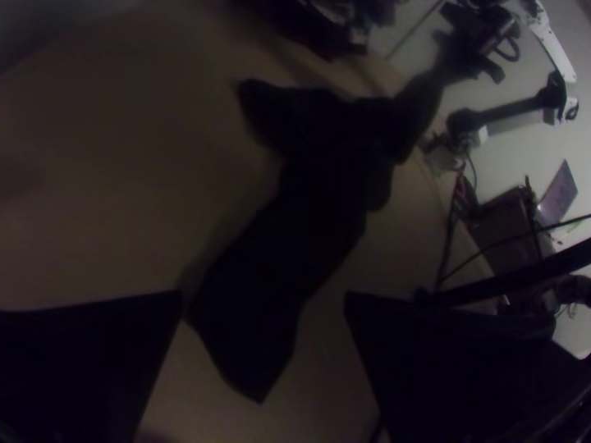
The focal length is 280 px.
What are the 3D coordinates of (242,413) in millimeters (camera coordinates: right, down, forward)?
(-48, 193, 234)

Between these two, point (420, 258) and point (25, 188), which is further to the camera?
point (420, 258)

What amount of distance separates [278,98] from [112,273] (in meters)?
0.332

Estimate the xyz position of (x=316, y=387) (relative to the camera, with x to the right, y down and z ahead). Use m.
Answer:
(0.028, 0.186, 0.279)

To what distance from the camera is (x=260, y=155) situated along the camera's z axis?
0.363 m

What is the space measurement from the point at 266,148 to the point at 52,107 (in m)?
0.308

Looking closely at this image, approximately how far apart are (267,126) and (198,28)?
26.8cm

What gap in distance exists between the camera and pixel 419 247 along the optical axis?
445 millimetres

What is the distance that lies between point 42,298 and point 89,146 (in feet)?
0.595

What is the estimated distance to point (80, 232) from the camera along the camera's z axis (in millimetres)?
225

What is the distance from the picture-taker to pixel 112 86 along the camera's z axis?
29.8cm

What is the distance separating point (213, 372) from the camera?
239 mm

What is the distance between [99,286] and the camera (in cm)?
21.8

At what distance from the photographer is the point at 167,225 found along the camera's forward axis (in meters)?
0.274

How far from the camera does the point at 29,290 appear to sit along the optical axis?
177 mm

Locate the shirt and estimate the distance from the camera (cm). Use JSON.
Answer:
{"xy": [282, 238], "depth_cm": 31.5}

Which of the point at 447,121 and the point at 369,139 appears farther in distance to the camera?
the point at 447,121

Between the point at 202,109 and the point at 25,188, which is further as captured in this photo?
the point at 202,109
